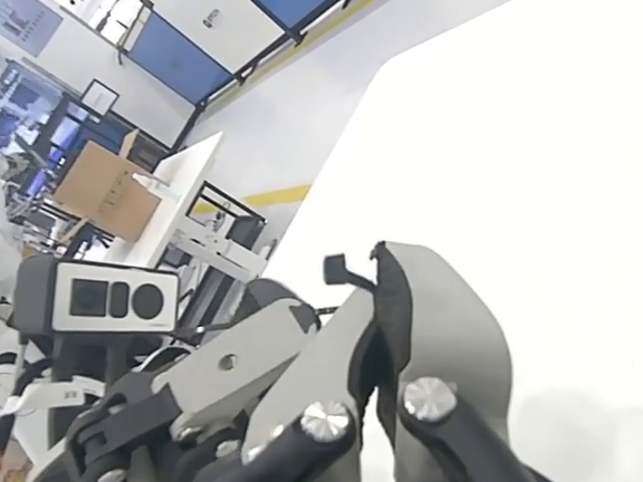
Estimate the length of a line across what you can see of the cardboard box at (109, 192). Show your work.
Real span ≈ 22.4 cm
Endpoints: (91, 222), (129, 162)
Apparent span = √((129 - 91)² + (222 - 162)²) = 71 px
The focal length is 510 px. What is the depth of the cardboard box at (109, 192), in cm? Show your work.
Depth = focal length × real span / apparent span = 510 × 22.4 / 71 = 160.9 cm
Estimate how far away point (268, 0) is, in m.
3.548
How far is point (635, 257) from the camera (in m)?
0.281
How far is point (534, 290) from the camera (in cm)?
32.2
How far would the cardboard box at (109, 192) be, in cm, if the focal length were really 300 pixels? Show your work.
Depth = focal length × real span / apparent span = 300 × 22.4 / 71 = 94.6 cm
